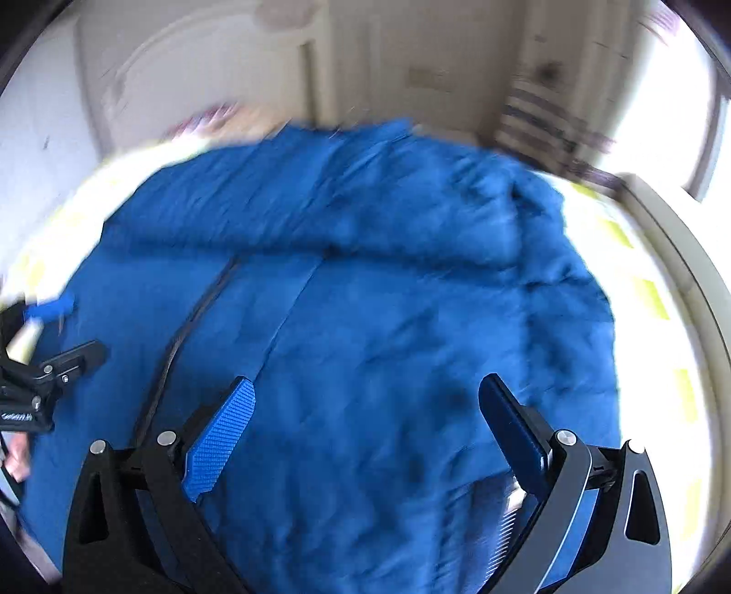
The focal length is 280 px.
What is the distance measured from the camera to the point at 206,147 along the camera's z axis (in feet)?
1.417

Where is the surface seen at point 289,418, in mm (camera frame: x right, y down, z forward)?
(-36, 54, 120)

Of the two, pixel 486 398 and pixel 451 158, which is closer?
pixel 486 398

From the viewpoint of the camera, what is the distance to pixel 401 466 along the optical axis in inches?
4.17

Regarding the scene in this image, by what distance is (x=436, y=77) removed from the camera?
2.503 ft

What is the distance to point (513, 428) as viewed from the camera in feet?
0.251

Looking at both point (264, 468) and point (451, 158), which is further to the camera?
point (451, 158)

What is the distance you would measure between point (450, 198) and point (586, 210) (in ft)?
0.901

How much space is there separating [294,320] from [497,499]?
140 mm

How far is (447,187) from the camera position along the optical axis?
0.187 metres

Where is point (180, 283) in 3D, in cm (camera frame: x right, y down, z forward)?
(-14.1, -1.4, 18.0)

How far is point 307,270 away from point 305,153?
0.457 feet

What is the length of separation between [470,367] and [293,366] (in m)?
0.090

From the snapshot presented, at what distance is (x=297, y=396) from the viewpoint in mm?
127

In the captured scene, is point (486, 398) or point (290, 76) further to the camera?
point (290, 76)

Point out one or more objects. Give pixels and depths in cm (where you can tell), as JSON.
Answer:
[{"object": "sheet", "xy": [658, 320]}, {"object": "zipper", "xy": [183, 334], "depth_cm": 15.1}]

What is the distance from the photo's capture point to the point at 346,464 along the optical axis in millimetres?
107

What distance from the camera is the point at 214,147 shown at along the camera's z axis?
286mm
